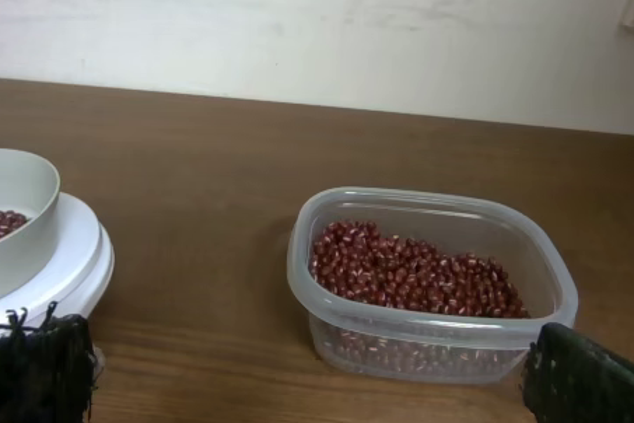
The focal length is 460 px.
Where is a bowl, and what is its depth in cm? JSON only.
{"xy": [374, 339], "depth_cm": 24.7}
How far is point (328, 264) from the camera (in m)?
0.282
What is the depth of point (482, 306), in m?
0.284
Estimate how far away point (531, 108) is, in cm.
61.4
